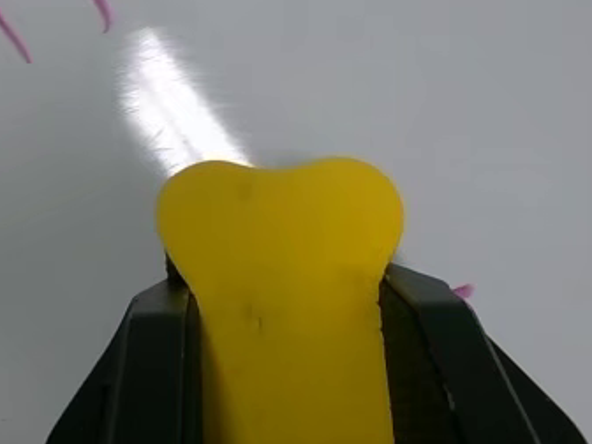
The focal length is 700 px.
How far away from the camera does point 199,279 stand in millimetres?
91

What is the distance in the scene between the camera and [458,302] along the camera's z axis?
3.39 inches

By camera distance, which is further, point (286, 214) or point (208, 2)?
point (208, 2)

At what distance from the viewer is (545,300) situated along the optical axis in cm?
11.6

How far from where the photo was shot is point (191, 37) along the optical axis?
0.424 ft

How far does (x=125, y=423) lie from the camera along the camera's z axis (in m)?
0.064

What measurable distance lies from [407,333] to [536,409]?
0.055 ft

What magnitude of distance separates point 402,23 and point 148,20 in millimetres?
47

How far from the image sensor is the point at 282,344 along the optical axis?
8.9 centimetres

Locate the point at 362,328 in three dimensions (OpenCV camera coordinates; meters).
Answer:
(0.008, 0.014, 0.092)

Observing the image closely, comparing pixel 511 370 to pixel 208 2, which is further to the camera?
pixel 208 2

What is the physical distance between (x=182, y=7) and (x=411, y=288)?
0.073m

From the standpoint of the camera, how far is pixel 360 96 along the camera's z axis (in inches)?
4.94

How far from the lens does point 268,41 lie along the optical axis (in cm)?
12.9

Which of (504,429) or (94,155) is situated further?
(94,155)

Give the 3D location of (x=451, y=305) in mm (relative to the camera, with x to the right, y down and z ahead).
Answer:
(18, 10, 85)

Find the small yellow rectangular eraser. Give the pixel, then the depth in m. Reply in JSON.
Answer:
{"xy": [279, 339], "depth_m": 0.089}
